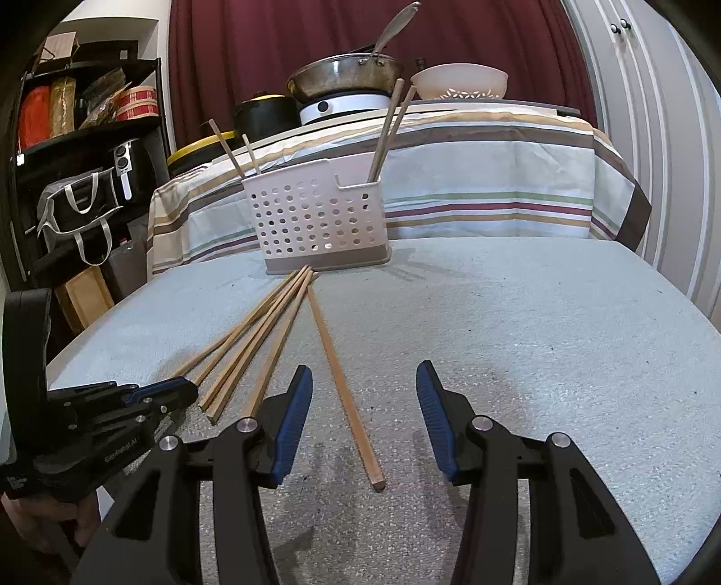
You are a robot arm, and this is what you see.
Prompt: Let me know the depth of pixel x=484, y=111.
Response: ~37.1 cm.

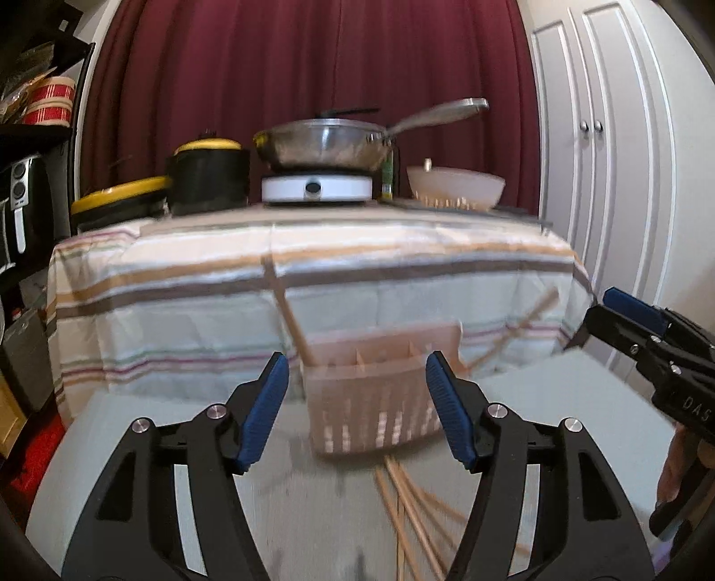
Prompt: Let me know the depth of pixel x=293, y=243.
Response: ~41.7 cm.

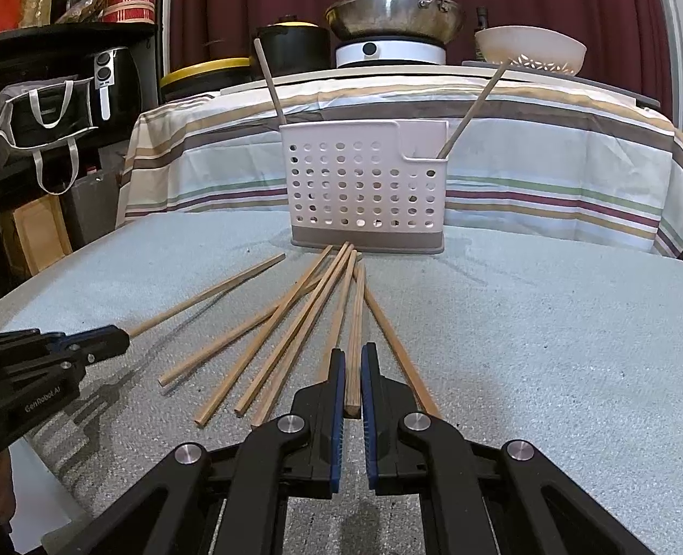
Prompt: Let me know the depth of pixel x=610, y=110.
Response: ~33.7 cm.

